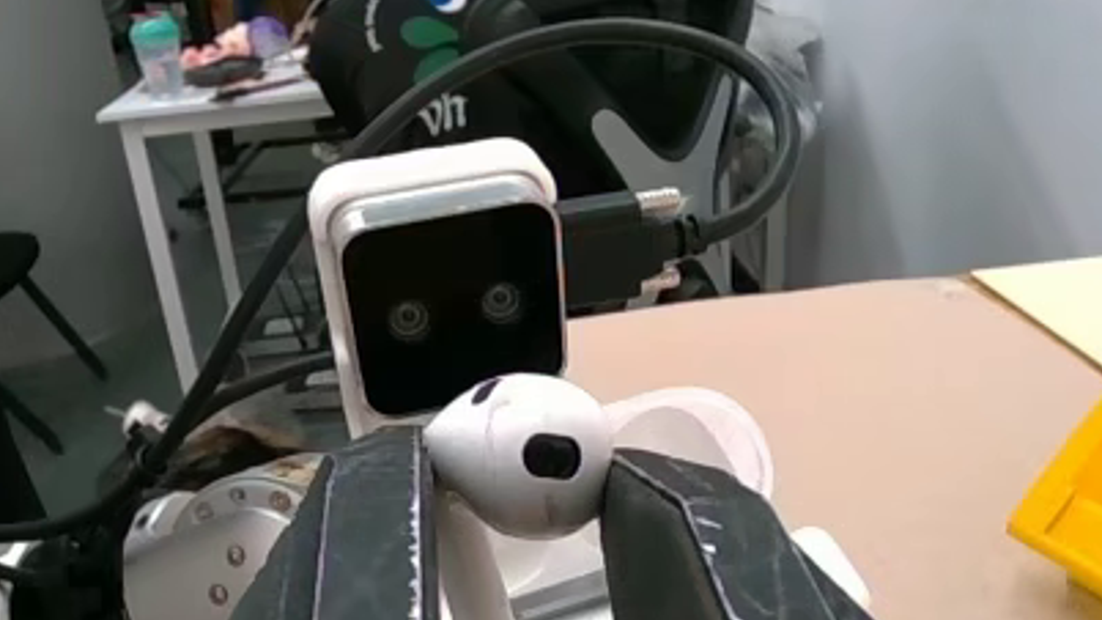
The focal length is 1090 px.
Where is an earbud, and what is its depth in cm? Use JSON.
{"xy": [522, 445], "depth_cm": 9.8}
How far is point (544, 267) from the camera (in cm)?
19.7
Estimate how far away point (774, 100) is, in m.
0.236
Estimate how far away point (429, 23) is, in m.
1.460
